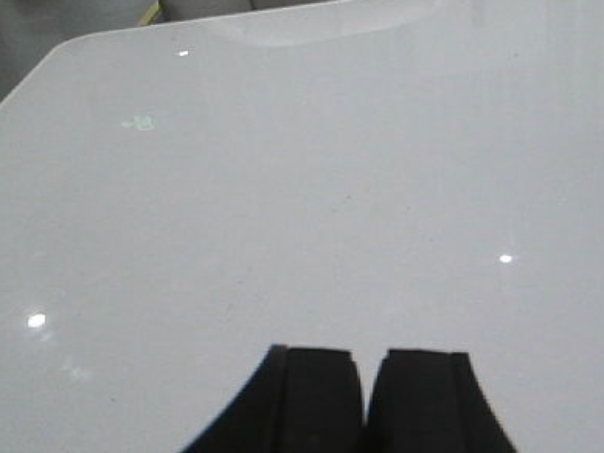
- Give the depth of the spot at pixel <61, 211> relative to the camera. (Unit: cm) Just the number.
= 53.6
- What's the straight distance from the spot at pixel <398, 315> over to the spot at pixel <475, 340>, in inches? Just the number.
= 1.7
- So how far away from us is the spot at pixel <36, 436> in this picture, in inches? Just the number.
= 13.8
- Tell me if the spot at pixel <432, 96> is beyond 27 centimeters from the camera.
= Yes
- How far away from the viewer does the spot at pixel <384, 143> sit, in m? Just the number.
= 0.537
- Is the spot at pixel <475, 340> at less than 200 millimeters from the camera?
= No
